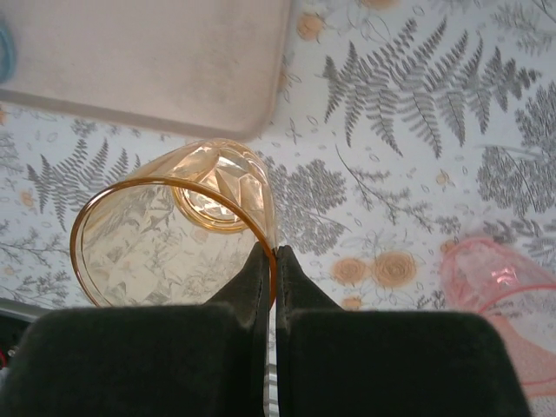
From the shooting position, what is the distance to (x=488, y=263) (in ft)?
1.00

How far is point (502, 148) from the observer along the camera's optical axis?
26.9 cm

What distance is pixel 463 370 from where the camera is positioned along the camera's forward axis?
0.03 metres

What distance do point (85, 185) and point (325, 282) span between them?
246 mm

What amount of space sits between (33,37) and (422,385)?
35.4 cm

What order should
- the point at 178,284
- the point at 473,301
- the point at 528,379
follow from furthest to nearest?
the point at 473,301
the point at 528,379
the point at 178,284

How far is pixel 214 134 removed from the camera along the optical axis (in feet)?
0.94

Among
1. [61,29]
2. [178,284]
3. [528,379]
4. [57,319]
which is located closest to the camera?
[57,319]

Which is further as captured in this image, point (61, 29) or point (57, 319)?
point (61, 29)

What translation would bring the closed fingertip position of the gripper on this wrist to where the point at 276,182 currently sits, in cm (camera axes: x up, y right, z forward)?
(4.1, -0.1, 14.9)

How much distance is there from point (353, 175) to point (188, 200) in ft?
0.49

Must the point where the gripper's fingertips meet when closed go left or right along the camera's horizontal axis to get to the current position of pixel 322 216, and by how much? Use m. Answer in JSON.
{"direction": "right", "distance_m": 0.040}

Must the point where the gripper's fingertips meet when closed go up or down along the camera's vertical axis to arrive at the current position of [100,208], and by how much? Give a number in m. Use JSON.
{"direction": "up", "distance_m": 0.019}

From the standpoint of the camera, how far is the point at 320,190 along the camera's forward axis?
298 millimetres

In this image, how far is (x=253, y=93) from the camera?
0.27 metres

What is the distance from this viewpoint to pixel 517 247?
0.980 ft

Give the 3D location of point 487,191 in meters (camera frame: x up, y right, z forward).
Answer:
(0.013, 0.174, 0.283)

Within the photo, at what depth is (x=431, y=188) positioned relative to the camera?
11.30 inches

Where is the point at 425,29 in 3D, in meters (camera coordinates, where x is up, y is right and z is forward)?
(0.128, 0.105, 0.245)

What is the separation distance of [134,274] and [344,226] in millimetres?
194

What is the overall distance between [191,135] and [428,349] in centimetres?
28.2

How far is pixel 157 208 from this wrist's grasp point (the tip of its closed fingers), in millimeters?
70

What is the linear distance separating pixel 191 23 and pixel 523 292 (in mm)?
364

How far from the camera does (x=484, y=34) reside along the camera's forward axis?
9.54 inches

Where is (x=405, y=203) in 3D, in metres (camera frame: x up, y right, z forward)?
(0.003, 0.108, 0.294)

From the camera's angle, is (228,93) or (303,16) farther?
(228,93)
